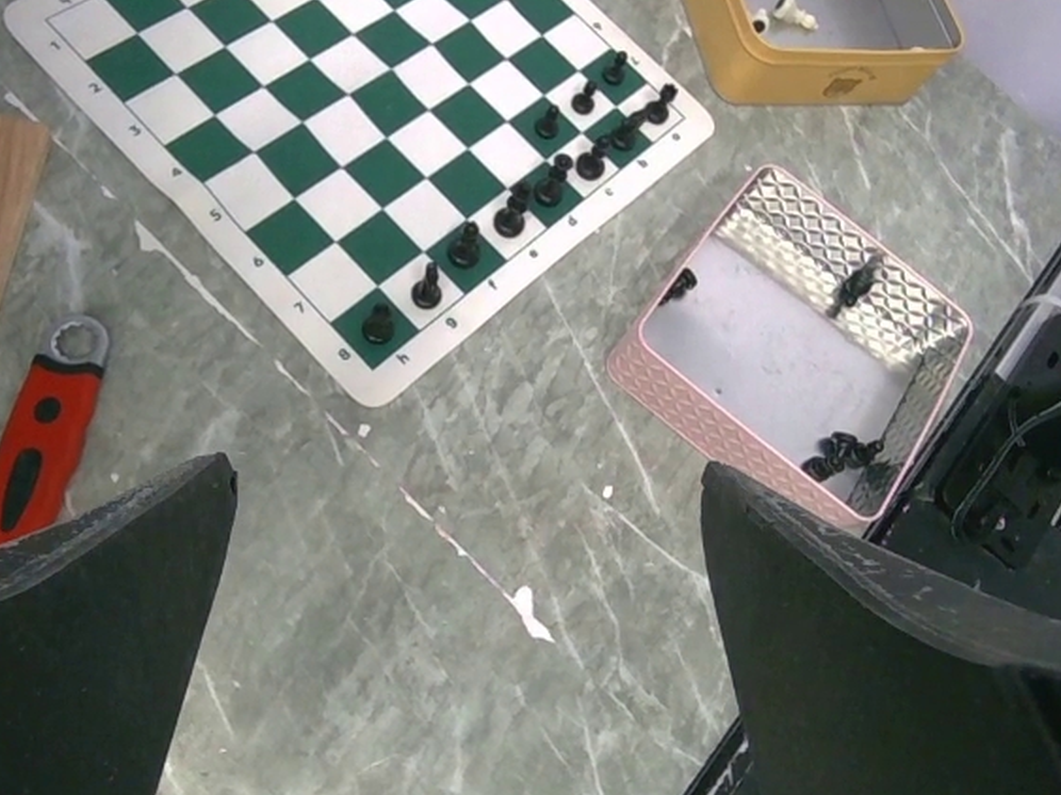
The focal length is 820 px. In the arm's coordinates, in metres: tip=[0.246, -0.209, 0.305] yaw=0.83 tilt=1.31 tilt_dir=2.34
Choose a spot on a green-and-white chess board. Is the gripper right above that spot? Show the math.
Green-and-white chess board: at (319, 72)
Going straight down, the gripper lands at: (355, 643)
Offset right in the picture ≈ -0.053 m
Offset up in the picture ≈ 0.347 m
Picture right, in the arm's axes = (cos(yaw), sin(yaw)) = (cos(0.83), sin(0.83)) = (0.675, 0.738)
Picture up, in the arm's axes = (-sin(yaw), cos(yaw)) = (-0.738, 0.675)
Move = offset right × picture right + offset up × picture up = -0.053 × (0.675, 0.738) + 0.347 × (-0.738, 0.675) = (-0.292, 0.195) m
Goal = tip + move = (0.246, -0.209) + (-0.292, 0.195) = (-0.046, -0.014) m
Distance to move = √((-0.292)² + 0.195²) = 0.351 m
Lined up (within 0.02 m)? 0.351 ≥ 0.02, so no
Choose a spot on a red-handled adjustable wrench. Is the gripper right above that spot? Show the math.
Red-handled adjustable wrench: at (51, 411)
Going straight down, the gripper lands at: (355, 643)
Offset right in the picture ≈ -0.160 m
Offset up in the picture ≈ 0.103 m
Picture right, in the arm's axes = (cos(yaw), sin(yaw)) = (cos(0.83), sin(0.83)) = (0.675, 0.738)
Picture up, in the arm's axes = (-sin(yaw), cos(yaw)) = (-0.738, 0.675)
Move = offset right × picture right + offset up × picture up = -0.160 × (0.675, 0.738) + 0.103 × (-0.738, 0.675) = (-0.184, -0.049) m
Goal = tip + move = (0.246, -0.209) + (-0.184, -0.049) = (0.062, -0.258) m
Distance to move = √((-0.184)² + (-0.049)²) = 0.190 m
Lined up (within 0.02 m)? 0.190 ≥ 0.02, so no
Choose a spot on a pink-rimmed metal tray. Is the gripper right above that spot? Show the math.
Pink-rimmed metal tray: at (767, 368)
Going straight down, the gripper lands at: (355, 643)
Offset right in the picture ≈ 0.246 m
Offset up in the picture ≈ 0.177 m
Picture right, in the arm's axes = (cos(yaw), sin(yaw)) = (cos(0.83), sin(0.83)) = (0.675, 0.738)
Picture up, in the arm's axes = (-sin(yaw), cos(yaw)) = (-0.738, 0.675)
Move = offset right × picture right + offset up × picture up = 0.246 × (0.675, 0.738) + 0.177 × (-0.738, 0.675) = (0.035, 0.301) m
Goal = tip + move = (0.246, -0.209) + (0.035, 0.301) = (0.281, 0.092) m
Distance to move = √(0.035² + 0.301²) = 0.303 m
Lined up (within 0.02 m)? 0.303 ≥ 0.02, so no
